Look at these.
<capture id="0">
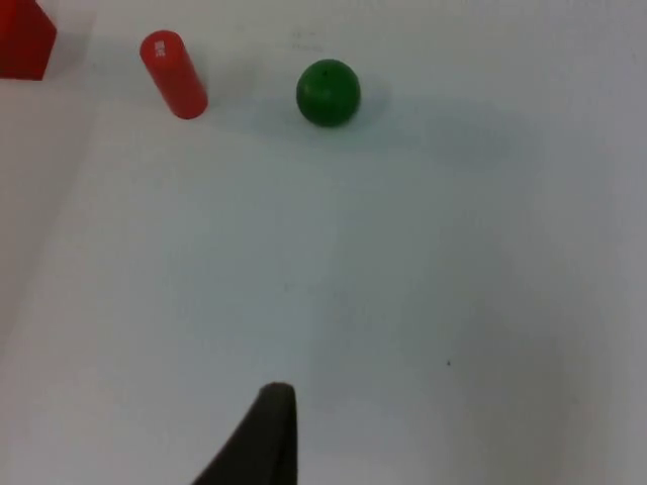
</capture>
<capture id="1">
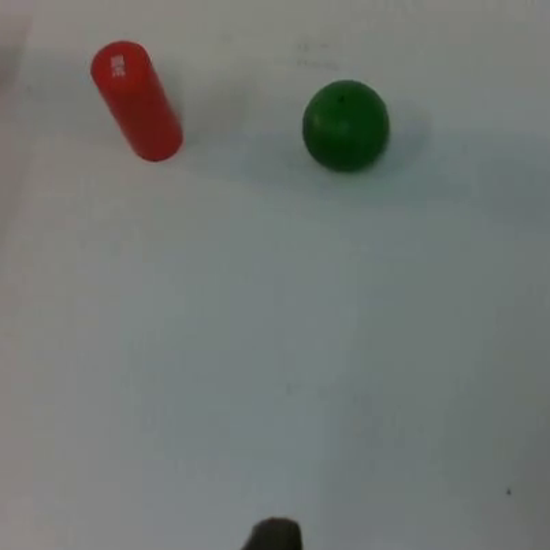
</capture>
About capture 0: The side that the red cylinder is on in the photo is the left.
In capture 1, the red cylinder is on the left.
